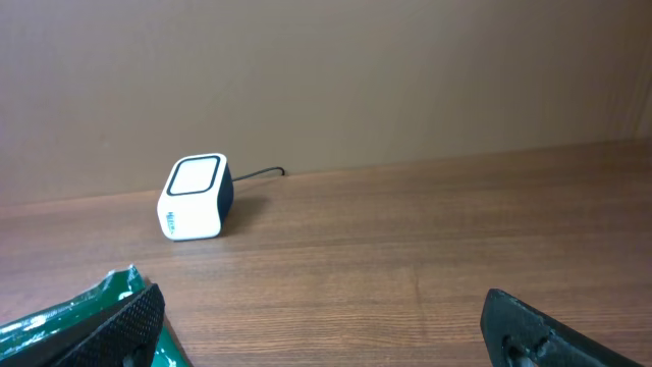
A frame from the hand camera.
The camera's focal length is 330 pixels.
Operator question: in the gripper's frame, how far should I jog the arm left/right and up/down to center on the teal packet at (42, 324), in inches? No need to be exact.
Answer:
It's 11in to the left and 8in down in the gripper's frame.
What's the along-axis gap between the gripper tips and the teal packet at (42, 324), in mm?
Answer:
171mm ahead.
